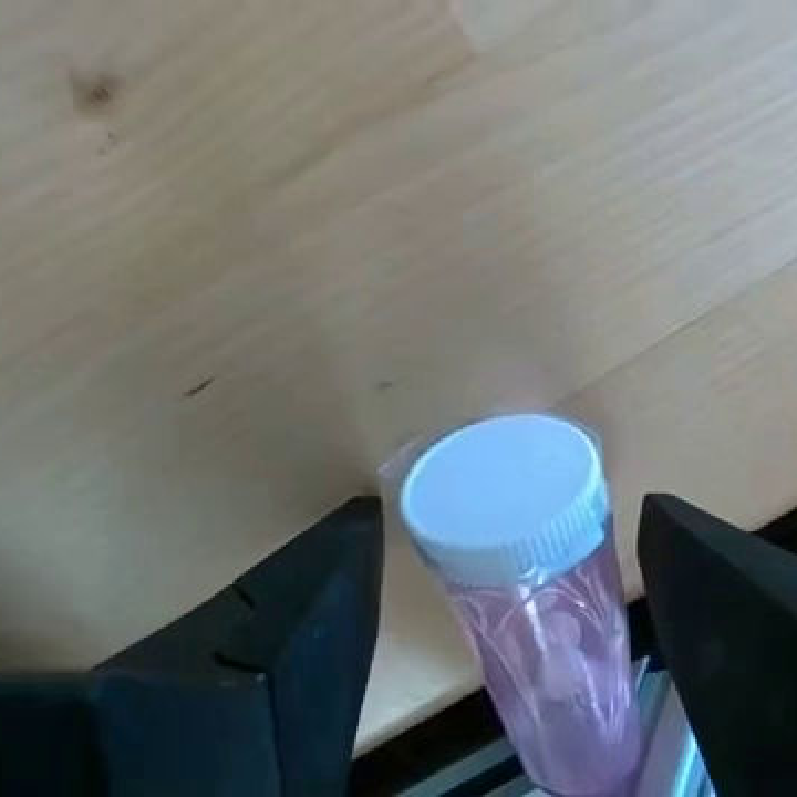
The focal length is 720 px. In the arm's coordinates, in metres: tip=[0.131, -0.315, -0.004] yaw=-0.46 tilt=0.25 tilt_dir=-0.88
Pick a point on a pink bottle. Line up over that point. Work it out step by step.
Pink bottle: at (556, 651)
Spot straight below the gripper: (500, 529)
Error right in the picture ≈ 0.006 m
Error up in the picture ≈ -0.017 m
Picture right, in the arm's axes = (cos(yaw), sin(yaw)) = (cos(-0.46), sin(-0.46)) = (0.896, -0.444)
Picture up, in the arm's axes = (-sin(yaw), cos(yaw)) = (0.444, 0.896)
Move = error right × picture right + error up × picture up = 0.006 × (0.896, -0.444) + (-0.017) × (0.444, 0.896) = (-0.002, -0.018) m
Goal = tip + move = (0.131, -0.315) + (-0.002, -0.018) = (0.129, -0.333) m
Distance to move = √((-0.002)² + (-0.018)²) = 0.018 m
Lined up already (within 0.02 m)? 0.018 < 0.02, so yes
